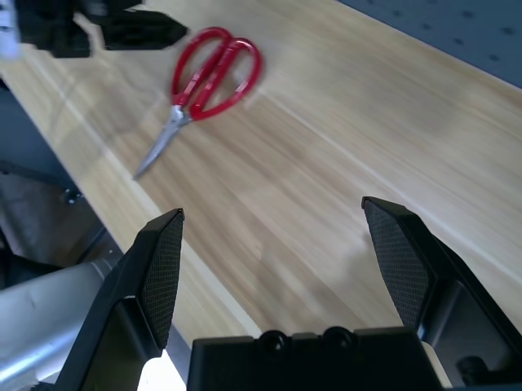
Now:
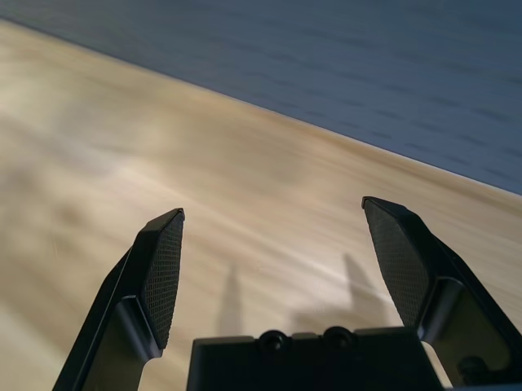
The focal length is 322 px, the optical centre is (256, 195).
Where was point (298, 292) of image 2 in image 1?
hidden
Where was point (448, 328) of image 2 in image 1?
on the gripper
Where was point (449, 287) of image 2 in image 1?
on the gripper
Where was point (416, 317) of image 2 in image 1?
on the gripper
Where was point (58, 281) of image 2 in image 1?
[202, 190]
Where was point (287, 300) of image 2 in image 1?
hidden
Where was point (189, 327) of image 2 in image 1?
[308, 258]
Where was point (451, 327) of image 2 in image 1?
on the gripper
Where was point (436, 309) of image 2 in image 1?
on the gripper
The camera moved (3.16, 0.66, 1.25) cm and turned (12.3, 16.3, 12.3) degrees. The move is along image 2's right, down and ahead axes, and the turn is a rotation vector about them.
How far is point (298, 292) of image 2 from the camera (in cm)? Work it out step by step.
Same point in image 1: hidden, so can't triangulate
Estimated depth ≈ 20.9 cm
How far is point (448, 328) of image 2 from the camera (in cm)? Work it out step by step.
Same point in image 1: it moves with the camera, so can't triangulate
Estimated depth ≈ 8.2 cm
